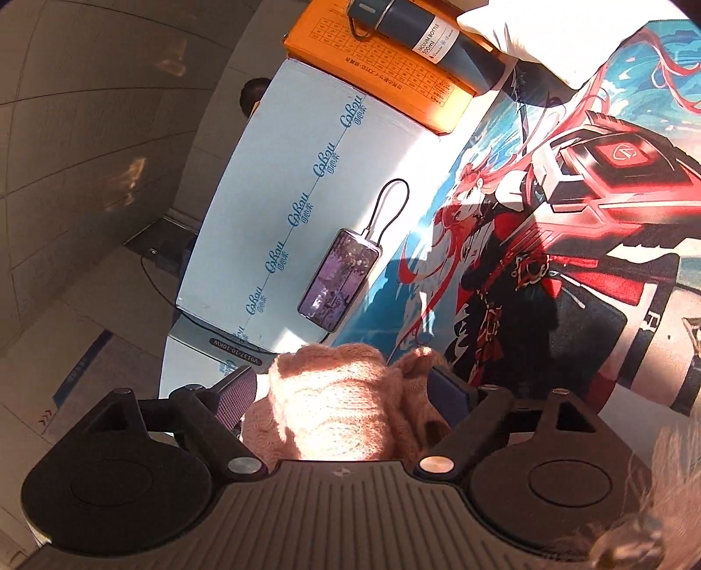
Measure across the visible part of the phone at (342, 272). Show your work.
Real size ~ 16.1 cm
Opposite edges: (314, 322), (363, 238)
Size in pixels = sqrt((363 - 314)**2 + (322 - 238)**2) = 97 px
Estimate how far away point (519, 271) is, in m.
0.184
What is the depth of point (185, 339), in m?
0.586
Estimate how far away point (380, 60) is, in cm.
37.9
